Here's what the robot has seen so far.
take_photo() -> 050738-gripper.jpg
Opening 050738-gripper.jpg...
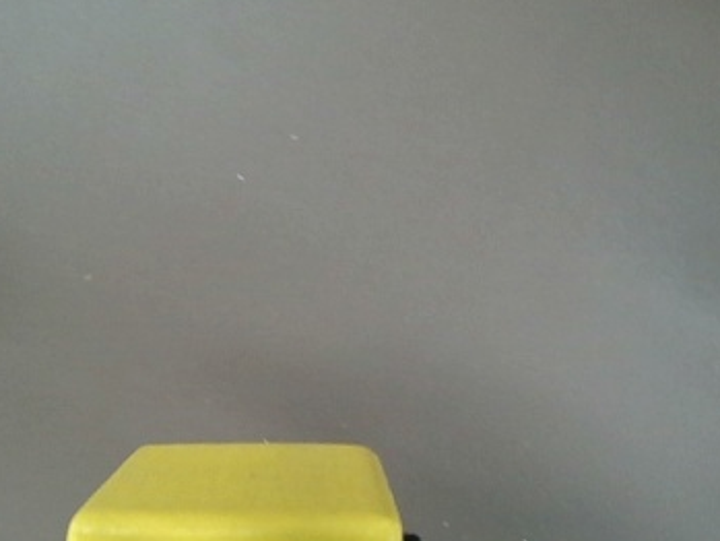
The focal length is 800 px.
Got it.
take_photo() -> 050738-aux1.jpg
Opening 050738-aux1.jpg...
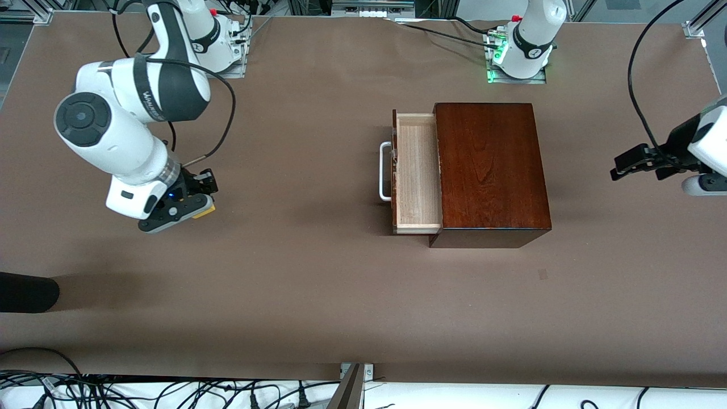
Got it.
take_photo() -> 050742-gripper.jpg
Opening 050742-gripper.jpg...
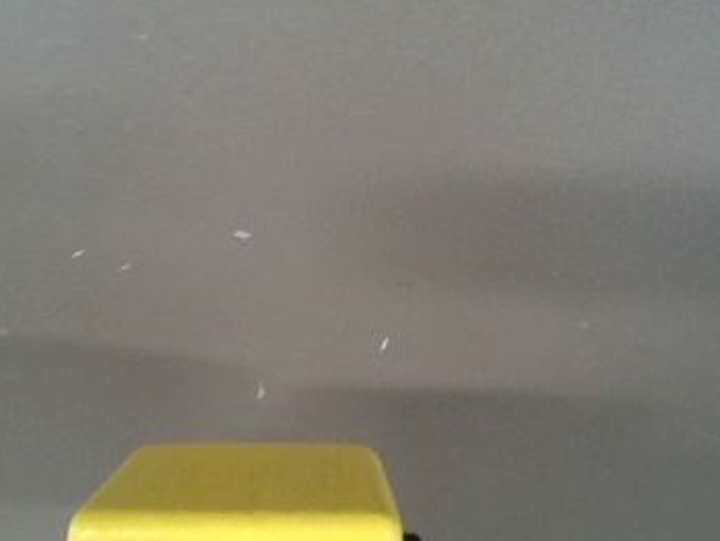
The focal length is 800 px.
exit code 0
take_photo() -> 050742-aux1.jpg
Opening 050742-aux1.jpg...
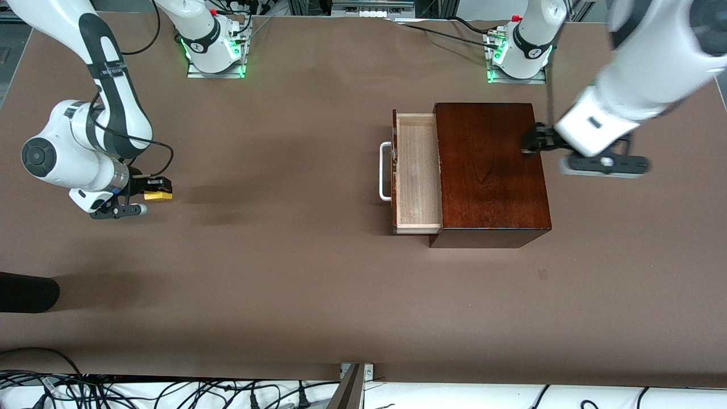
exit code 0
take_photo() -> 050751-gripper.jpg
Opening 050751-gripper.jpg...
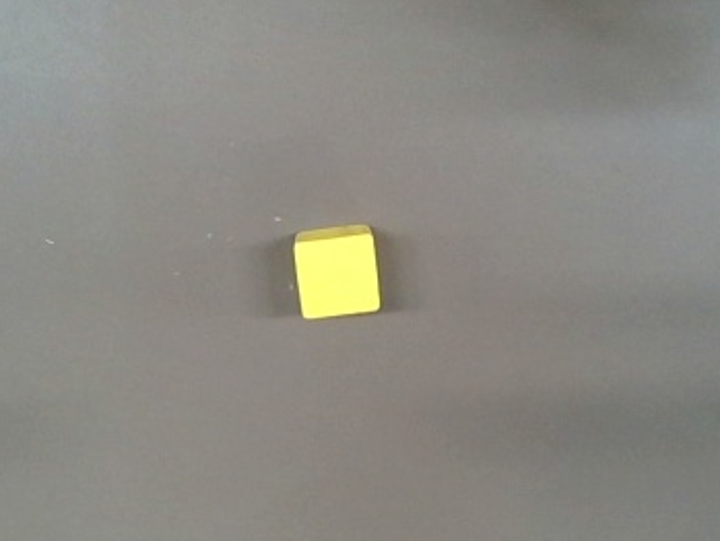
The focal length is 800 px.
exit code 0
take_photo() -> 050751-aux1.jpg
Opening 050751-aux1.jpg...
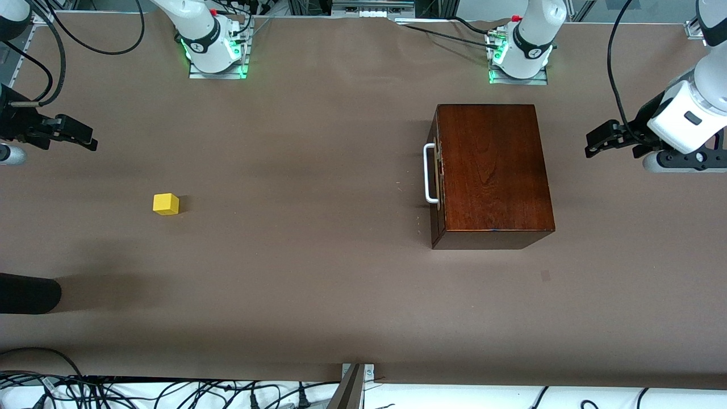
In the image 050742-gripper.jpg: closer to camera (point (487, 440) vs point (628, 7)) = Point (628, 7)
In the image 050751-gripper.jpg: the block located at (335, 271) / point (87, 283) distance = 17.9cm
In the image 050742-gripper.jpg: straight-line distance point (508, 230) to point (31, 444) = 15.3cm
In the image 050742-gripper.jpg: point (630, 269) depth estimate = 21.3cm
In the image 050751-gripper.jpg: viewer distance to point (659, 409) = 56.3cm
